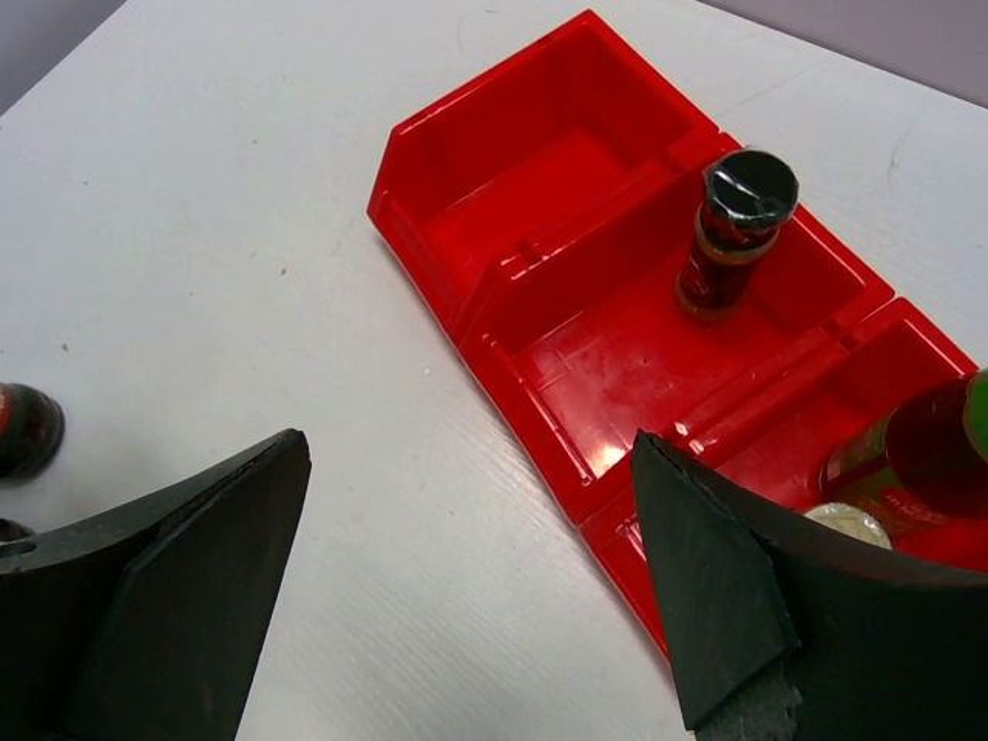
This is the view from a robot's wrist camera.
**Question:** Estimate how far the dark-capped bottle @ column 33, row 417 sits to the left or right of the gripper tips.
**Answer:** Probably 29.6cm left.

**Question:** How far is the red tray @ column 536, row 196 in front of your fingers, counting only the gripper's forward direction?
**Answer:** About 27.2cm, forward only.

**Question:** Along the approach axis only, how far from the fingertips to the dark-capped bottle @ column 33, row 417?
**Answer:** 14.4cm or so.

**Question:** I need to line up with the red tray. How far sideways?
**Answer:** 3.3cm right to line up with the red tray.

